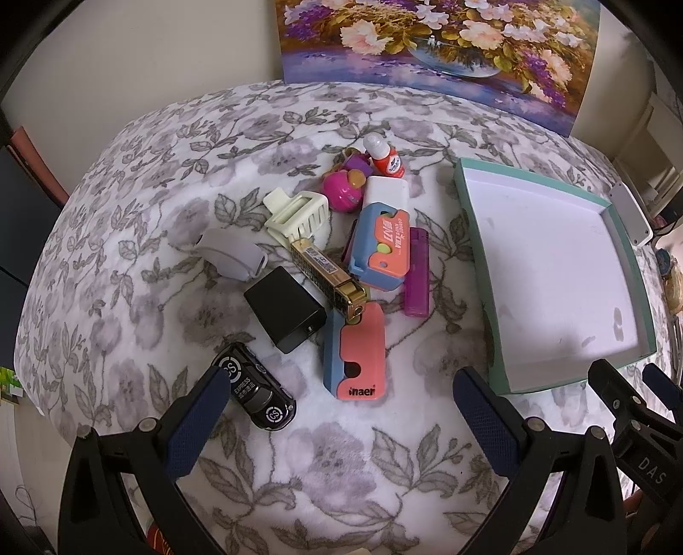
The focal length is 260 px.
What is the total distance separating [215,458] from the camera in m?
0.162

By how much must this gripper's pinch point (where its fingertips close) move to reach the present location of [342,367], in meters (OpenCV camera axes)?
(0.001, 0.015, 0.040)

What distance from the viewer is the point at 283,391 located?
17.5cm

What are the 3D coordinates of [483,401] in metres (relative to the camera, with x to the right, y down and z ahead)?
(0.052, 0.039, 0.079)

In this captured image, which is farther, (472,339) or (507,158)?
(507,158)

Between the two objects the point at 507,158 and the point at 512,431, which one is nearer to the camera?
the point at 512,431

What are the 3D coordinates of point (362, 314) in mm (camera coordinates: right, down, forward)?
(15, 15, 185)

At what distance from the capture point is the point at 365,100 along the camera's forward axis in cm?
33.1

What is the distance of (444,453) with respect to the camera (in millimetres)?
160

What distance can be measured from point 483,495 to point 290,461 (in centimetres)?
15.9

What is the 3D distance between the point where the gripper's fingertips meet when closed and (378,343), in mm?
54

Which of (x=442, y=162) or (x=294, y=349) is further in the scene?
(x=442, y=162)

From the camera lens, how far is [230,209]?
0.829ft

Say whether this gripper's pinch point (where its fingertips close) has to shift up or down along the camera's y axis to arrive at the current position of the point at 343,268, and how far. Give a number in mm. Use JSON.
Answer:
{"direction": "up", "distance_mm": 56}

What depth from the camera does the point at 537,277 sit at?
0.676 feet

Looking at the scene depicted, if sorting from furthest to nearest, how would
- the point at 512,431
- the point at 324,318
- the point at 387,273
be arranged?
1. the point at 324,318
2. the point at 387,273
3. the point at 512,431

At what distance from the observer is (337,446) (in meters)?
0.167

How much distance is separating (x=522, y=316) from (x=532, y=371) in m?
0.050

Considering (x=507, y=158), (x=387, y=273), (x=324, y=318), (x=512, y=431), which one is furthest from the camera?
(x=507, y=158)

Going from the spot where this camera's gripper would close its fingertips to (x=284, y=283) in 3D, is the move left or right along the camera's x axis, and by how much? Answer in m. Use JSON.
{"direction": "left", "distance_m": 0.040}

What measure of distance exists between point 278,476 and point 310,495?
0.091 feet

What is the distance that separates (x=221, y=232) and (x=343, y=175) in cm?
11.5

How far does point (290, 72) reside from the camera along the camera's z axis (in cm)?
35.5

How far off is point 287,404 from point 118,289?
24.2cm

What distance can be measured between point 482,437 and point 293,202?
0.221 meters

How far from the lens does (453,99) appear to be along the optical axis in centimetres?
33.8

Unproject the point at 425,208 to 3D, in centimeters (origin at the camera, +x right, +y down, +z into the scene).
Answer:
(8.5, -8.5, 24.2)
